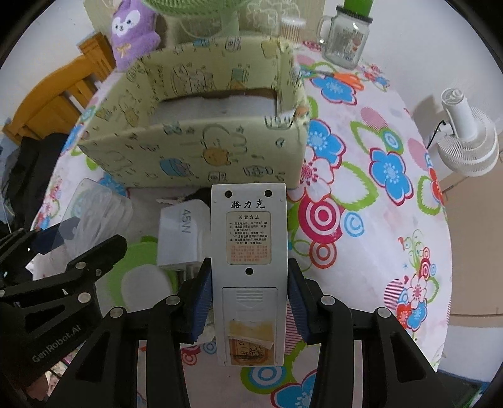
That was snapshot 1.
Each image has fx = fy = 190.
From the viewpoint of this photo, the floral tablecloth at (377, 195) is 19.3 cm away.
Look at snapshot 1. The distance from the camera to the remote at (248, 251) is 10.4 cm.
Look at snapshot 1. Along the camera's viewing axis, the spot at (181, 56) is 16.1 cm out.
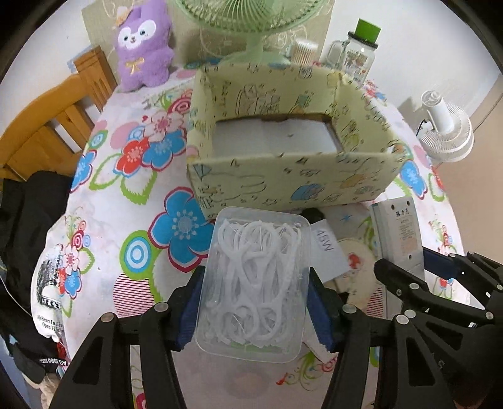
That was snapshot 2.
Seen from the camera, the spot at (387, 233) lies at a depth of 12.1 cm.
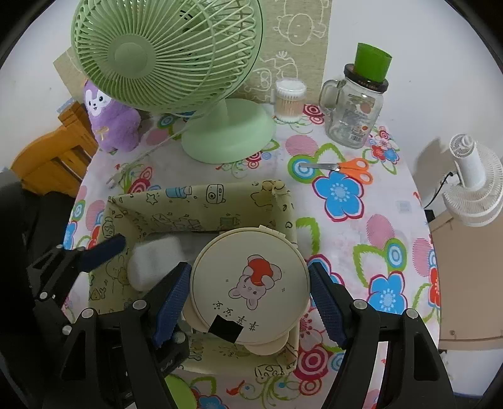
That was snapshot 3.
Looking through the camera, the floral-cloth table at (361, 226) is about 23.9 cm away.
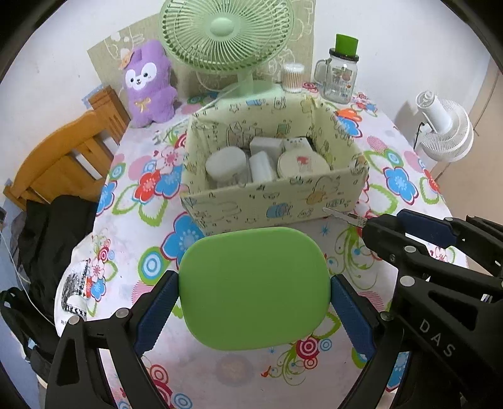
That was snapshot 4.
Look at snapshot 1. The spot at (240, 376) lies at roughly 14.2 cm from the camera.
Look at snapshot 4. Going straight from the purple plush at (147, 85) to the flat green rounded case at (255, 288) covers 46.4 cm.
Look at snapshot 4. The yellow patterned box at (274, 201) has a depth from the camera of 18.9 cm.
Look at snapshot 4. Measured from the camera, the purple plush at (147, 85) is 30.7 cm away.
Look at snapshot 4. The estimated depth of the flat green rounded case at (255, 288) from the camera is 10.3 cm.
